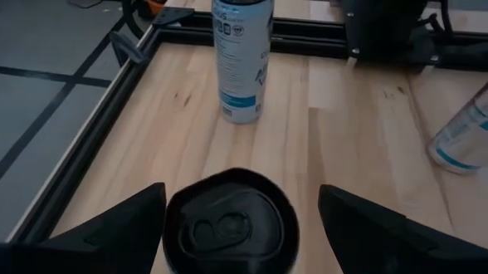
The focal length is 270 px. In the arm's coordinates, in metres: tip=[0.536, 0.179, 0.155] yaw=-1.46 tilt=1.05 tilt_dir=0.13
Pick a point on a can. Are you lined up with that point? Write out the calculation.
Can: pixel (242, 17)
Going straight down, the gripper lands at: (249, 199)
Error right in the picture ≈ 0.005 m (as if seen from straight overhead; perspective puts the point's pixel left of the landing spot)
Error up in the picture ≈ 0.181 m
Picture right, in the arm's axes = (cos(yaw), sin(yaw)) = (cos(-1.46), sin(-1.46)) = (0.111, -0.994)
Picture up, in the arm's axes = (-sin(yaw), cos(yaw)) = (0.994, 0.111)
Move = error right · picture right + error up · picture up = 0.005 · (0.111, -0.994) + 0.181 · (0.994, 0.111) = (0.180, 0.015) m
Goal = tip + move = (0.536, 0.179) + (0.180, 0.015) = (0.716, 0.194) m
Length of the move = √(0.180² + 0.015²) = 0.181 m
Lined up (within 0.02 m)? 0.181 ≥ 0.02, so no
